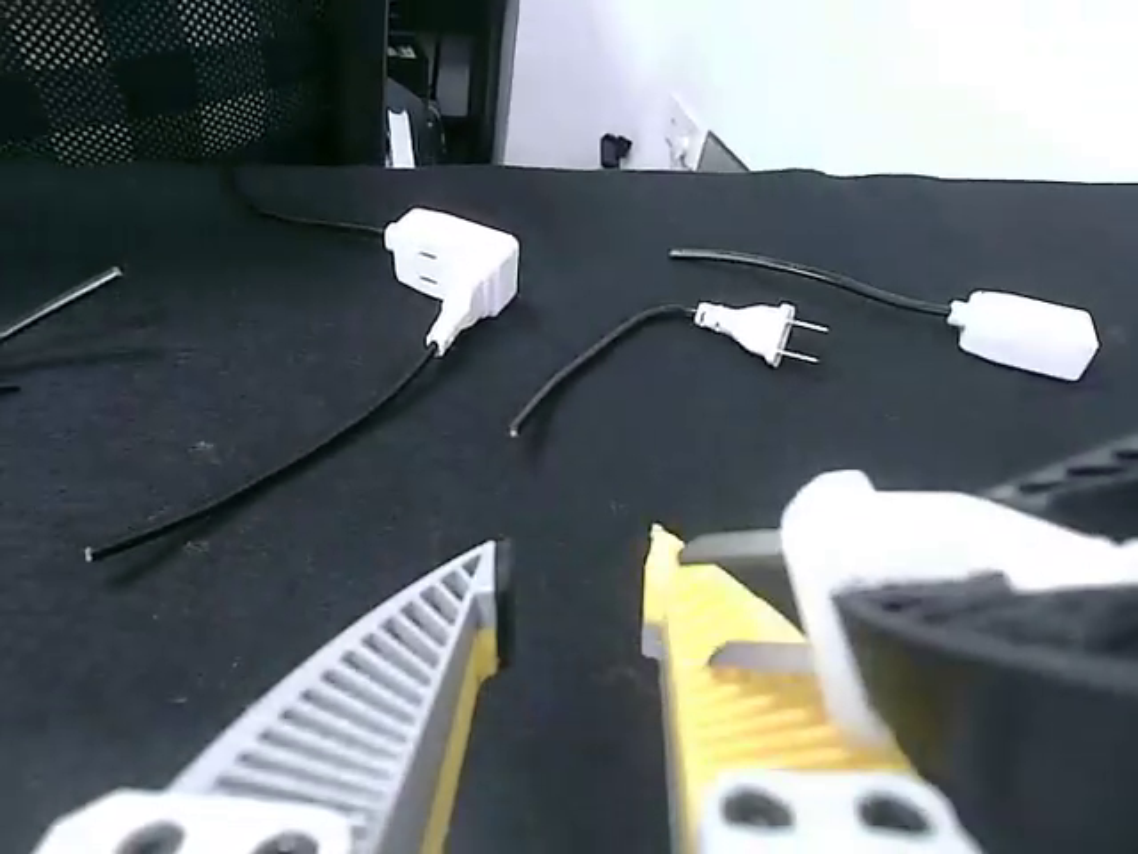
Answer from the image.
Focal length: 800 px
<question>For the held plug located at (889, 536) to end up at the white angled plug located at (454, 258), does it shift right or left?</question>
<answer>left</answer>
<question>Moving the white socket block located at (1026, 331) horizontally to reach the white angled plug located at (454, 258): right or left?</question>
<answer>left</answer>
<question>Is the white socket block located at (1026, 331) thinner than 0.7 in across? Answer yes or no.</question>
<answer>no</answer>
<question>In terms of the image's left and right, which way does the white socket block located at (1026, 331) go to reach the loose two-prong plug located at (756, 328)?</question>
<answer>left</answer>
